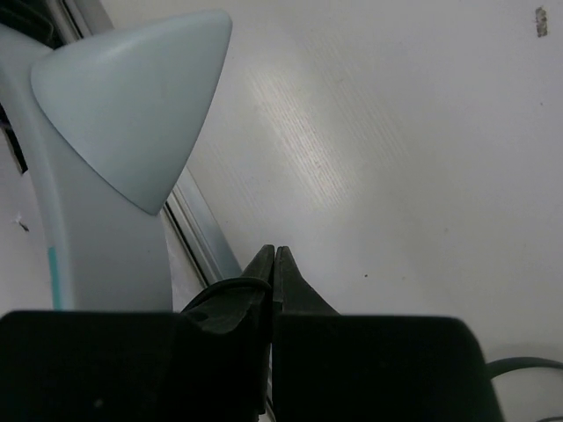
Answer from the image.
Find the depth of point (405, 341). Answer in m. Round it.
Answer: About 0.03 meters.
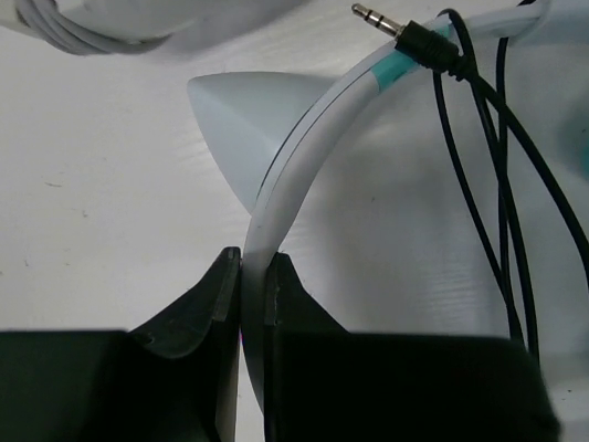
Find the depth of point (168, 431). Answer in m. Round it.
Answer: About 0.06 meters.
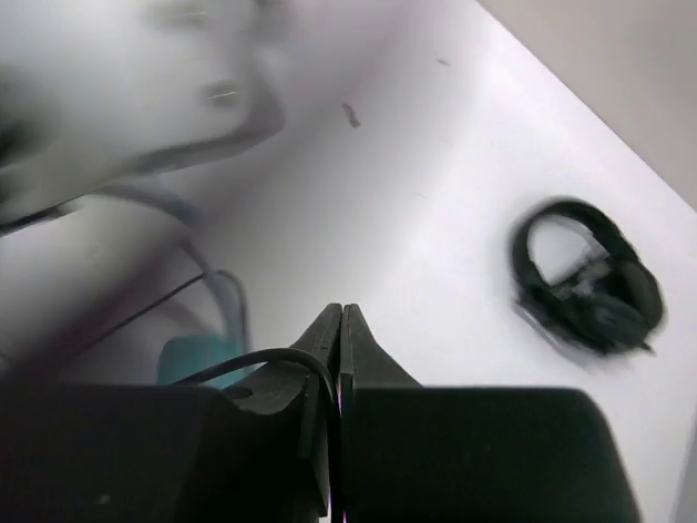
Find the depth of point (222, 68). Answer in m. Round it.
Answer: About 0.44 meters.
